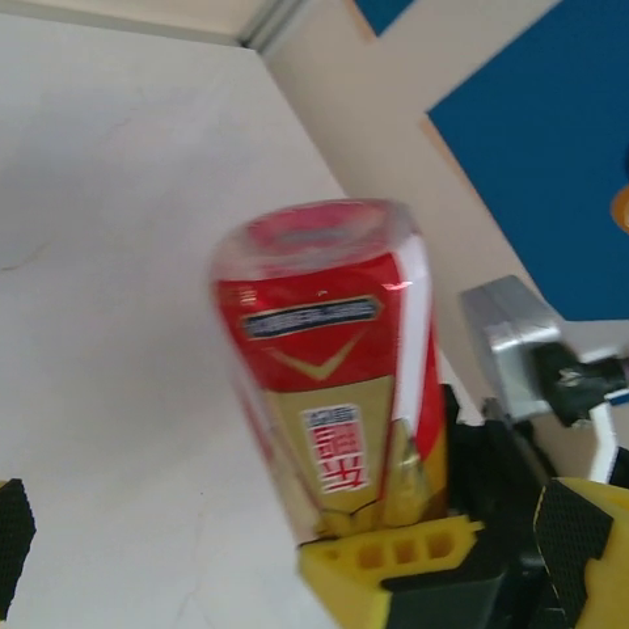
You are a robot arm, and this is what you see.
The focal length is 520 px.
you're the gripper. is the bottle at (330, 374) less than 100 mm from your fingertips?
Yes.

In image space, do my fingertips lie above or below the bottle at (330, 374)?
Below.

